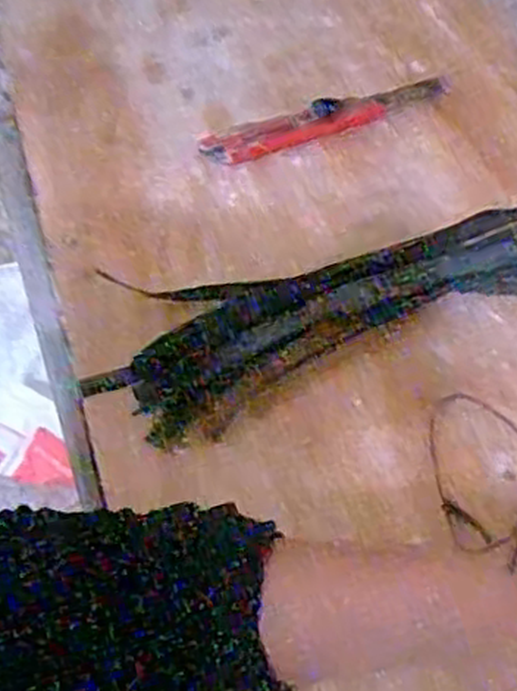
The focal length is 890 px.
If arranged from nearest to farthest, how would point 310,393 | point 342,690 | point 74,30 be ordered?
1. point 342,690
2. point 310,393
3. point 74,30

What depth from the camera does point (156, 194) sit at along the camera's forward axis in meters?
0.592

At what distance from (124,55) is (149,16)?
0.044 meters

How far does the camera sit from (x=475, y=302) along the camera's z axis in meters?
0.536

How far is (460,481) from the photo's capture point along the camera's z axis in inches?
17.98

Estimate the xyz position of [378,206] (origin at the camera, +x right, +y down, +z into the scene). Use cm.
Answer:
(8.2, -9.5, 60.5)

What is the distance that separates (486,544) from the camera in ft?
1.410

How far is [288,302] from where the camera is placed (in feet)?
1.682

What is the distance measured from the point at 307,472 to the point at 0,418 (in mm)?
996

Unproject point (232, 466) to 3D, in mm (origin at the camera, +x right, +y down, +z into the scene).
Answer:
(-13, 62, 462)

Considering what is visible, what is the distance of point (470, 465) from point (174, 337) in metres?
0.174

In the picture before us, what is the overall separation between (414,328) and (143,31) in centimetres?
35.5

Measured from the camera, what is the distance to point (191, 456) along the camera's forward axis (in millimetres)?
469

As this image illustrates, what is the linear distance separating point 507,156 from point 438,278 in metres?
0.160

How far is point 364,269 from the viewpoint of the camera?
1.718 feet

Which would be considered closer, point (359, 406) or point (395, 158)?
point (359, 406)

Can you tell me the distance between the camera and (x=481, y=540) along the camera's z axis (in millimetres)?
432

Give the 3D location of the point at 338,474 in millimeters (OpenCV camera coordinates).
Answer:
(41, 66, 460)

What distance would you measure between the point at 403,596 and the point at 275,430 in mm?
115

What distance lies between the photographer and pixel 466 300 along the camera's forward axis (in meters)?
0.535

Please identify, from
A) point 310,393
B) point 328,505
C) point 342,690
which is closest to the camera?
point 342,690

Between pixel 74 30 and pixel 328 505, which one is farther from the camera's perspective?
pixel 74 30

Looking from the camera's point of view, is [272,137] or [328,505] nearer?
[328,505]
